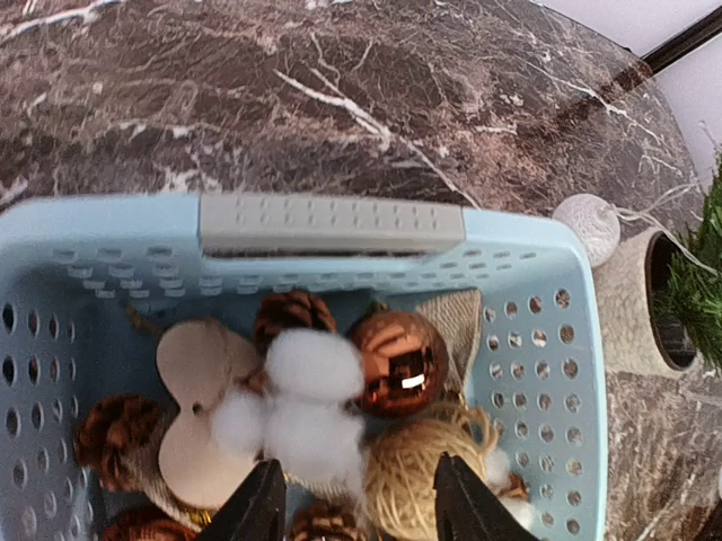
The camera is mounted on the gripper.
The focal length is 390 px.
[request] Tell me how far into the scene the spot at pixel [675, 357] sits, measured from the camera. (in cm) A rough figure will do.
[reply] 19 centimetres
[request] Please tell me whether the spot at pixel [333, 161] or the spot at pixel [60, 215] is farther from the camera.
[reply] the spot at pixel [333, 161]
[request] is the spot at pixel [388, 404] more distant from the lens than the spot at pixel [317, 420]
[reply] yes
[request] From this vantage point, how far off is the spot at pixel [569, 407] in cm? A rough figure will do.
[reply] 14 centimetres
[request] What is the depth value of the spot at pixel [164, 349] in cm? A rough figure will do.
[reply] 14 centimetres
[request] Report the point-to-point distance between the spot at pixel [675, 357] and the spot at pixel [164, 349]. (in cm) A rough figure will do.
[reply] 30 centimetres
